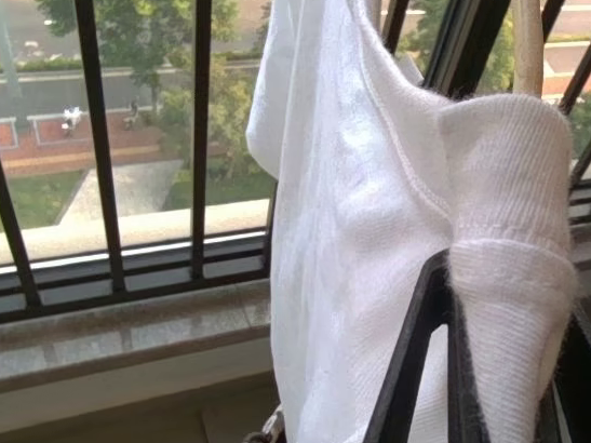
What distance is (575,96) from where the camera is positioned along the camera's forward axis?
127.8cm

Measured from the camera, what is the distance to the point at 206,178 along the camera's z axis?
3.942 feet

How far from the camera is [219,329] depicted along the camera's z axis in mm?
1247

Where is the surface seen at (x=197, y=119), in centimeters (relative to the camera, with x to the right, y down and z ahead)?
(-13.7, -14.6, 108.9)

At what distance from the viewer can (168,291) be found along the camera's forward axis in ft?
4.066

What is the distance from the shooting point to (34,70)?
985 millimetres

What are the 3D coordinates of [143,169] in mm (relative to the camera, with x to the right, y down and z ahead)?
(-227, -77, 1156)

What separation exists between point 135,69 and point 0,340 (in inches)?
19.06

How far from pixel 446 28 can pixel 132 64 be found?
1.501 ft

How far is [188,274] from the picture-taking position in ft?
4.081

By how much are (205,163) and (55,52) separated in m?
0.262

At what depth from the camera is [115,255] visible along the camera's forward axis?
1158 mm

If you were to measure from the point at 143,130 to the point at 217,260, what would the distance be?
27.6 centimetres

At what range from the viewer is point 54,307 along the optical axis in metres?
1.183

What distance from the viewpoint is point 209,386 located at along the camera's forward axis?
1361 mm

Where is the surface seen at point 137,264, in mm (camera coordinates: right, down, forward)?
(-258, 75, 1244)
